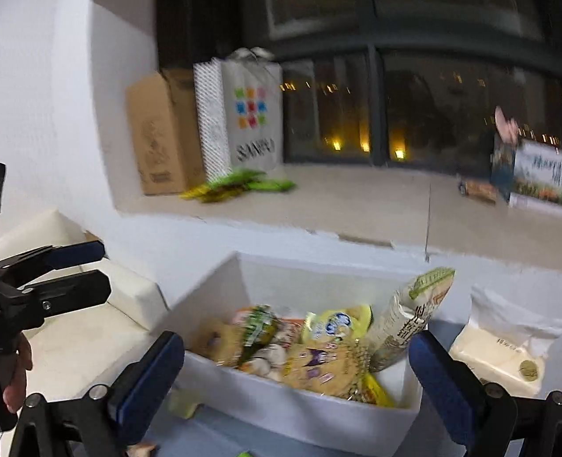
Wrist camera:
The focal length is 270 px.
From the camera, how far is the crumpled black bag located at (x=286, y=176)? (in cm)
Not in frame
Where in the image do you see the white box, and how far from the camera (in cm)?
(x=312, y=418), 19 cm
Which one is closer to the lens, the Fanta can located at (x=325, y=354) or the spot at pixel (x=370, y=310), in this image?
Not visible
